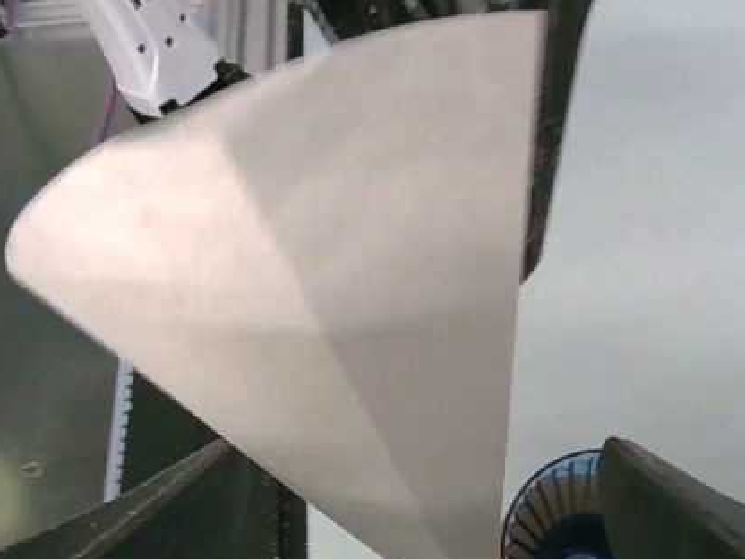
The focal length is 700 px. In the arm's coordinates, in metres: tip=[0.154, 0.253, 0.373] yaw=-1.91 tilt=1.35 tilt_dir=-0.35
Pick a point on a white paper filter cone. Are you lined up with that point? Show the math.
White paper filter cone: at (294, 249)
Where the gripper would land if it went straight down: (421, 454)
Offset right in the image: about -0.016 m
Offset up in the image: about 0.002 m
Image right, in the arm's axes = (cos(yaw), sin(yaw)) = (cos(-1.91), sin(-1.91)) = (-0.333, -0.943)
Image up, in the arm's axes = (-sin(yaw), cos(yaw)) = (0.943, -0.333)
Move = offset right * image right + offset up * image up = -0.016 * (-0.333, -0.943) + 0.002 * (0.943, -0.333) = (0.007, 0.014) m
New position = tip + move = (0.154, 0.253) + (0.007, 0.014) = (0.161, 0.267) m
Distance to move = sqrt(0.007^2 + 0.014^2) = 0.016 m
Lined up (within 0.02 m)? 0.016 < 0.02, so yes
